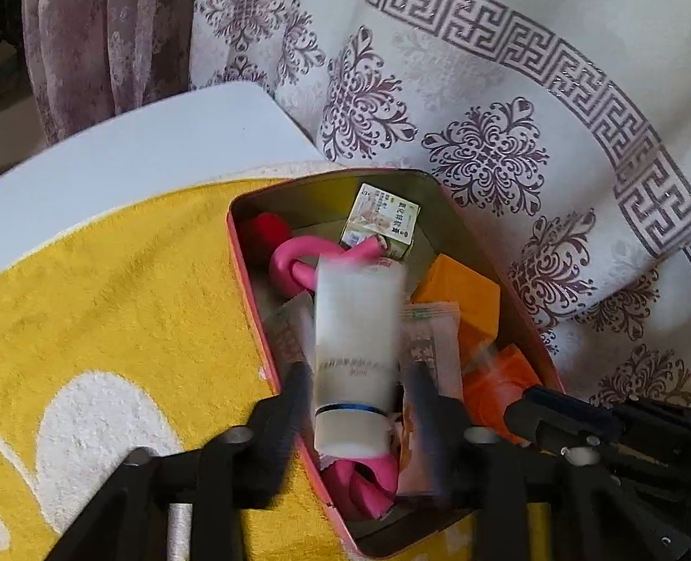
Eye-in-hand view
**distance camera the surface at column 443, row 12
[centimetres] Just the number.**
17.3

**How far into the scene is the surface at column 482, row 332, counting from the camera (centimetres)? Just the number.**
20.0

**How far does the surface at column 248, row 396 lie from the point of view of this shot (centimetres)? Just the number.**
21.0

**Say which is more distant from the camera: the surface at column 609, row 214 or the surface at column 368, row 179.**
surface at column 368, row 179

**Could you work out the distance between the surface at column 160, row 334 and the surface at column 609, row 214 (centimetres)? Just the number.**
30.8

